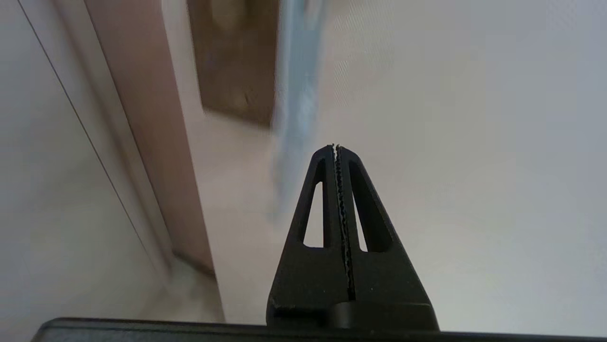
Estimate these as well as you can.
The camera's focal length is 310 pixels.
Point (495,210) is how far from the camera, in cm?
~22.2 cm

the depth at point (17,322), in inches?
~22.4 in

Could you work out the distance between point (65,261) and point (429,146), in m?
~0.726 m

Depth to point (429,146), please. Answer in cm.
~21.4 cm

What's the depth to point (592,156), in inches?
~7.2 in

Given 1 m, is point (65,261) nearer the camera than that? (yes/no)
Yes

